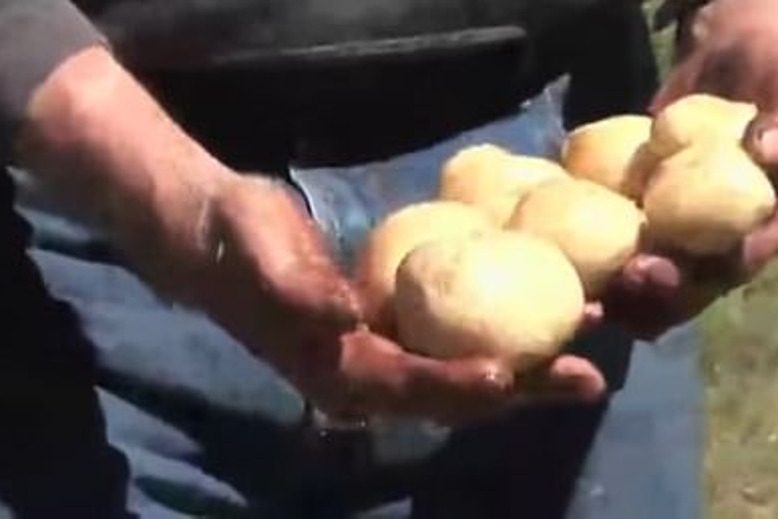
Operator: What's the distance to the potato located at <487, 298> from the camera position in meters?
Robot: 1.63 metres.
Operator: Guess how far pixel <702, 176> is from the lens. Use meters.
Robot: 1.68 metres.
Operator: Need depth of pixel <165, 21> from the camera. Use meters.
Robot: 1.76 metres.
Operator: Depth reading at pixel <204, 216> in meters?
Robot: 1.64 metres.
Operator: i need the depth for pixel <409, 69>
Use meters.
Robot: 1.79 metres.
